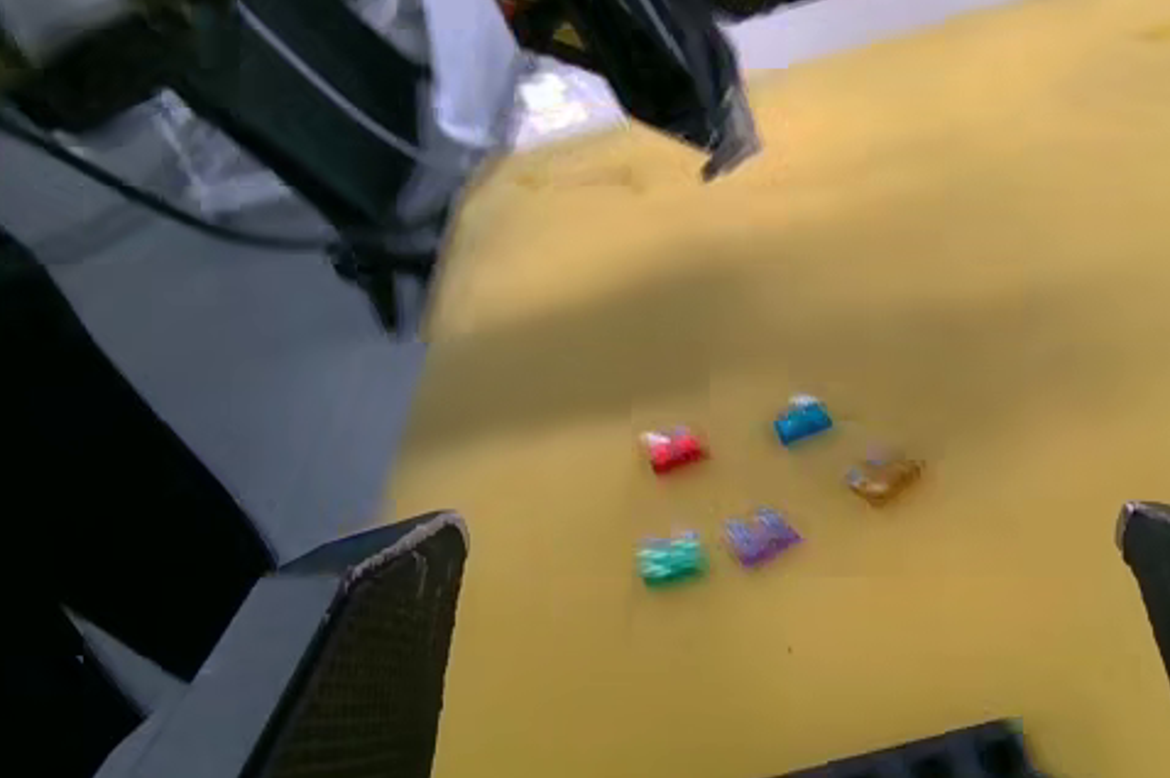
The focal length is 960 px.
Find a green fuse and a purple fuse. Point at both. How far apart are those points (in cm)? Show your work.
Green fuse: pixel (669, 559), depth ≈ 31.0 cm
Purple fuse: pixel (762, 534), depth ≈ 30.9 cm
Difference across the image ≈ 3.1 cm
Depth difference = 31.0 - 30.9 = 0.1 cm
Straight-line distance = sqrt(difference across the image^2 + depth difference^2) = sqrt(3.1^2 + 0.1^2) = 3.1 cm
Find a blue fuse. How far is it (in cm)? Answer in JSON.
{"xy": [804, 422], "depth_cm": 33.7}
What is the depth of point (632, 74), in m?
0.295
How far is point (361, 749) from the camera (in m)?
0.072
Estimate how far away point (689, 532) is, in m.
0.320
